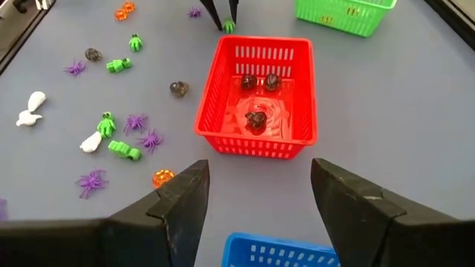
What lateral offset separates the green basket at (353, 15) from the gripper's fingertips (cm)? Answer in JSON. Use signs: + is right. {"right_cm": 16.6}
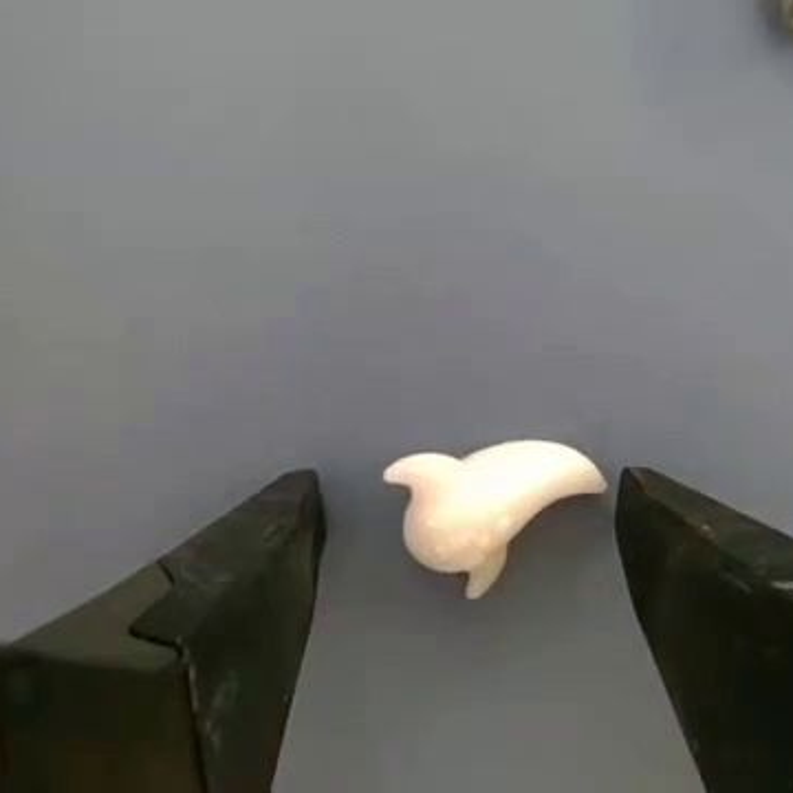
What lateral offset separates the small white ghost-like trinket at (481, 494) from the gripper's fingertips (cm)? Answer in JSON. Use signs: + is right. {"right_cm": 0.1}
